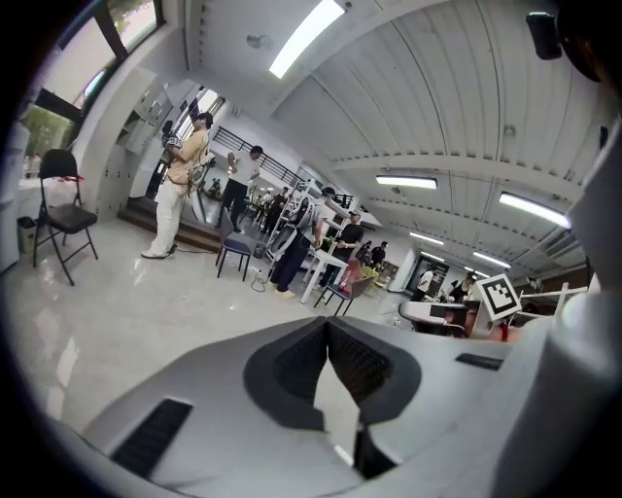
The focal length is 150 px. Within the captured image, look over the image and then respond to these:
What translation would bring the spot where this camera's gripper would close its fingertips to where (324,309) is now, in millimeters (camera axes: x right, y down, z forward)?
(62, 854, 1855)

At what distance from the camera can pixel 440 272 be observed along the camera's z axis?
3.881 m

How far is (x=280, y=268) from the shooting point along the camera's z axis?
189.9cm

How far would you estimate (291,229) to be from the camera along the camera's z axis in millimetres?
1797

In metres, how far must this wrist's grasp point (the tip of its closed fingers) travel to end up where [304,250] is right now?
1.734

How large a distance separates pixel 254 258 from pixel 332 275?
145.8 cm

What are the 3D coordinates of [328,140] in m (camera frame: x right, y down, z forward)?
(0.189, -2.042, 2.493)

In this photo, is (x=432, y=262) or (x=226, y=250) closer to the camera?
(x=226, y=250)

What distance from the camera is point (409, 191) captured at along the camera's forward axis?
280.1 centimetres

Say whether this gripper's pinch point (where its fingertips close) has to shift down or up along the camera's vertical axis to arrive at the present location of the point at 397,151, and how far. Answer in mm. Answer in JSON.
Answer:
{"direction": "up", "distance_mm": 1570}

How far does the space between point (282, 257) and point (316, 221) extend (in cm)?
66.4

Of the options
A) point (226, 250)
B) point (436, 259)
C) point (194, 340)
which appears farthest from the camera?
point (436, 259)

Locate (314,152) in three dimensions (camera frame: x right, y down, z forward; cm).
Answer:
(-11.0, -212.7, 301.1)

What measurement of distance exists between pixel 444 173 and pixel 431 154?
0.432 meters

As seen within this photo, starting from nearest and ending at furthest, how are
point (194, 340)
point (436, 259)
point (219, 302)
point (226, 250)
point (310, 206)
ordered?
point (194, 340)
point (219, 302)
point (226, 250)
point (310, 206)
point (436, 259)

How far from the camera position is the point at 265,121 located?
2.205 meters

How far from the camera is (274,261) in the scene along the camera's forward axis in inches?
100.45

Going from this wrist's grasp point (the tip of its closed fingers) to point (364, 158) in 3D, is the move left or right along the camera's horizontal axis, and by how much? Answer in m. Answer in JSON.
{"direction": "right", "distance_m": 0.884}

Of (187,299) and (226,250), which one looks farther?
(226,250)

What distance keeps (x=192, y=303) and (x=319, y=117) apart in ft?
9.654

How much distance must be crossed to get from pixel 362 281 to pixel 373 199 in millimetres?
3095

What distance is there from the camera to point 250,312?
1.228m

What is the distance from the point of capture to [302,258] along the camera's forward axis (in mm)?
1856

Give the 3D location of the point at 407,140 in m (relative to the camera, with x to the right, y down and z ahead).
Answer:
(1.256, -1.494, 1.633)

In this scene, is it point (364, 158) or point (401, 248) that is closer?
point (364, 158)

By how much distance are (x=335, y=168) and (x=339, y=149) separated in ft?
1.874

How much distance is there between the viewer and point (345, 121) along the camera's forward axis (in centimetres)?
183.0
